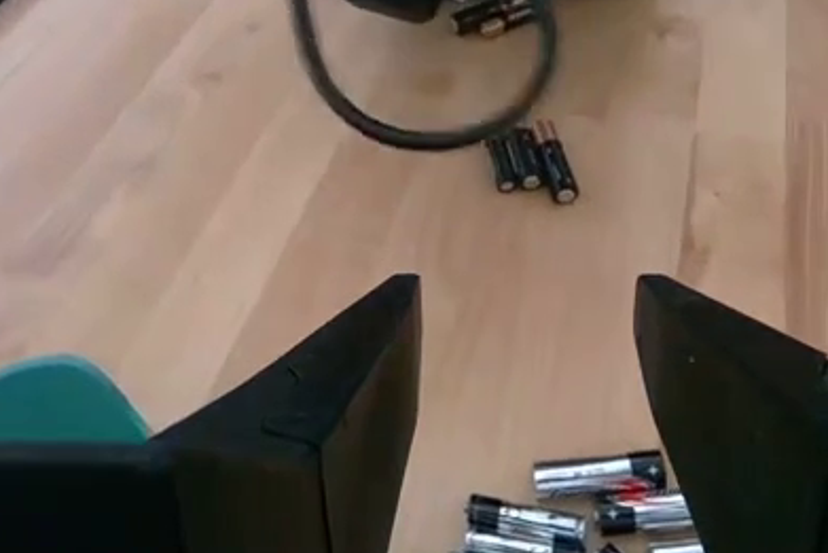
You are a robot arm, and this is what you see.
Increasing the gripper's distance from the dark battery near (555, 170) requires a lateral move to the left.
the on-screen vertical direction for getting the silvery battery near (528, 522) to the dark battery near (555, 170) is up
